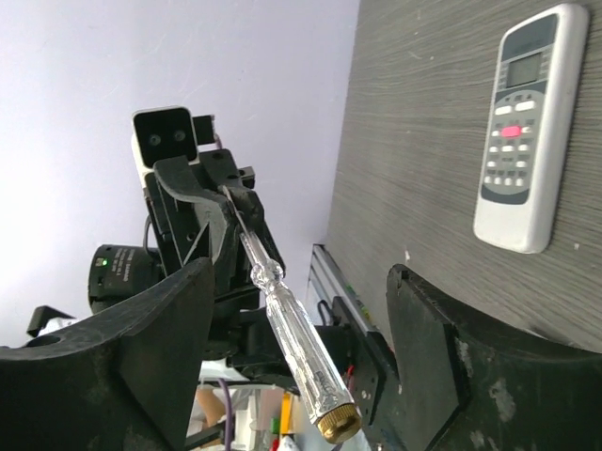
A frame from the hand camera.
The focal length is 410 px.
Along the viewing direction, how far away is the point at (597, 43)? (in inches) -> I'd estimate 7.9 inches.
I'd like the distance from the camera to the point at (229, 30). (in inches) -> Looks like 26.2 inches.
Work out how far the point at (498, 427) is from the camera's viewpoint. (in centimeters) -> Close to 6.4 centimeters.
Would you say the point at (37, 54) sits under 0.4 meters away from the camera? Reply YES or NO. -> NO
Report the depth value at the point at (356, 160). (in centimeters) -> Somewhere near 58.9 centimeters.
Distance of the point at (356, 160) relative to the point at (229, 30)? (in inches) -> Looks like 12.1 inches.
